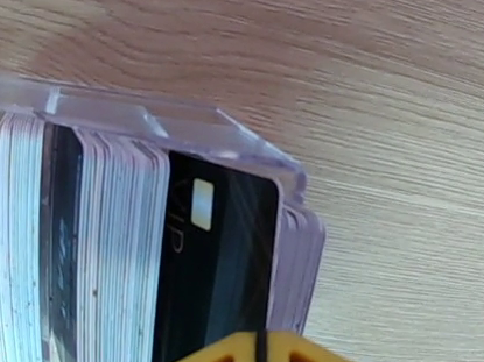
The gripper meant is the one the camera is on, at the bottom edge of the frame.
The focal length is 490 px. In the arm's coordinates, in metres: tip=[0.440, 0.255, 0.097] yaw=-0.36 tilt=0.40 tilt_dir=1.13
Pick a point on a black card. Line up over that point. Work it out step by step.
Black card: pixel (224, 255)
Spot straight below the gripper: (254, 227)
Error right in the image ≈ -0.008 m
Error up in the image ≈ 0.016 m (measured parallel to the ground, though from here the point appears below the landing spot)
Image right, in the arm's axes = (cos(yaw), sin(yaw)) = (cos(-0.36), sin(-0.36)) = (0.936, -0.352)
Image up, in the arm's axes = (-sin(yaw), cos(yaw)) = (0.352, 0.936)
Move = error right × image right + error up × image up = -0.008 × (0.936, -0.352) + 0.016 × (0.352, 0.936) = (-0.002, 0.018) m
Target = tip + move = (0.440, 0.255) + (-0.002, 0.018) = (0.438, 0.273) m
Distance to move = √((-0.002)² + 0.018²) = 0.018 m
Lined up to begin with (within 0.02 m)? 0.018 < 0.02, so yes
